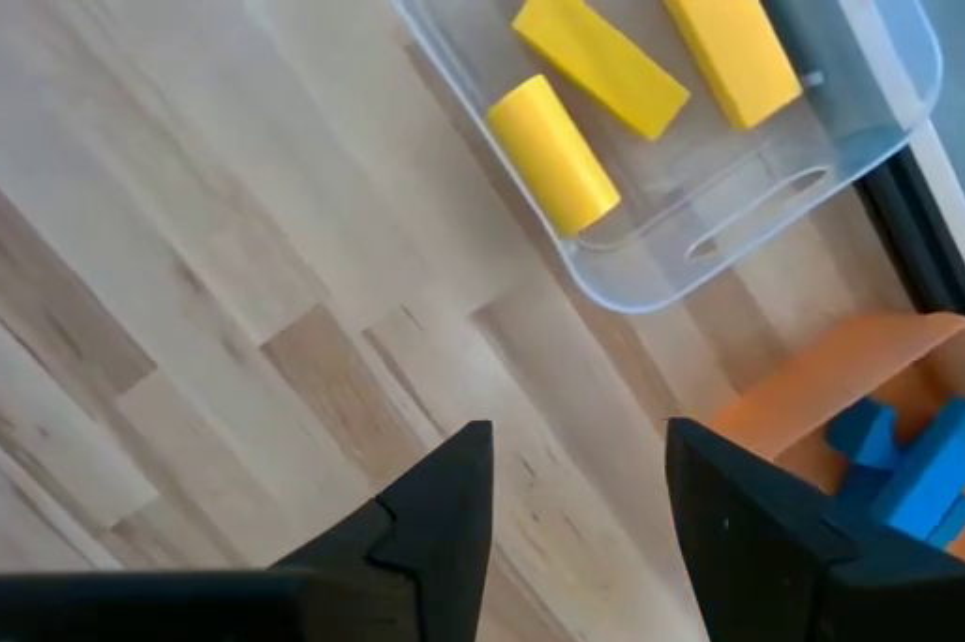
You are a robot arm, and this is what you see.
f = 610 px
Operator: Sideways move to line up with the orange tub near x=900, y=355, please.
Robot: 5.5 in right
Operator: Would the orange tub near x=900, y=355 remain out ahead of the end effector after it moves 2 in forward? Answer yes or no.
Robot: yes
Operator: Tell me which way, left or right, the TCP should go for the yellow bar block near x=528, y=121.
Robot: left
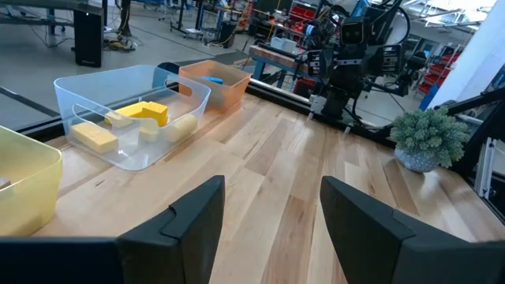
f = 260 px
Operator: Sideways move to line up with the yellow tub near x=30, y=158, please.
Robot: 8.6 in left
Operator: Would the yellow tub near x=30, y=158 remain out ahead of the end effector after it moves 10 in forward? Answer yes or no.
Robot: no
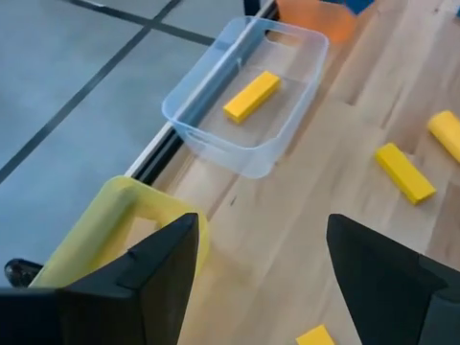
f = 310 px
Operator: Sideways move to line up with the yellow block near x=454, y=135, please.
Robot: 9.3 in right
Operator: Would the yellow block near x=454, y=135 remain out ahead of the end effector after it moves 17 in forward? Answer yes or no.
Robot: no
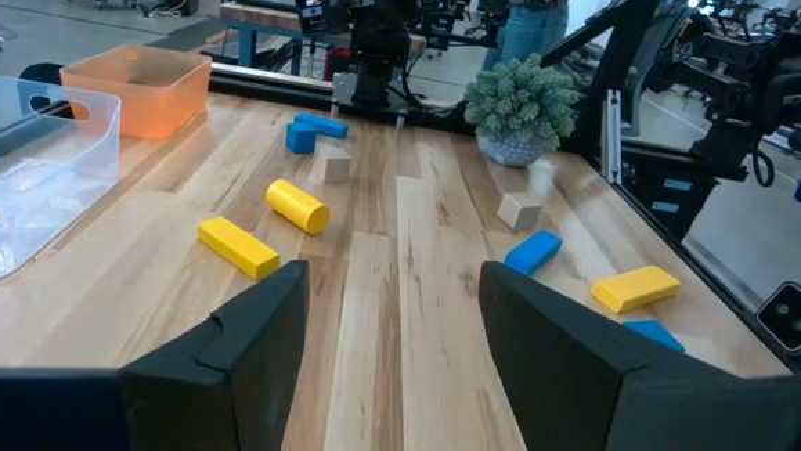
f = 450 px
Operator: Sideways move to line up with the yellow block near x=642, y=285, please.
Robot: 9.6 in right
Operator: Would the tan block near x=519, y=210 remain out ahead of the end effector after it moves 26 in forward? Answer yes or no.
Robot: no
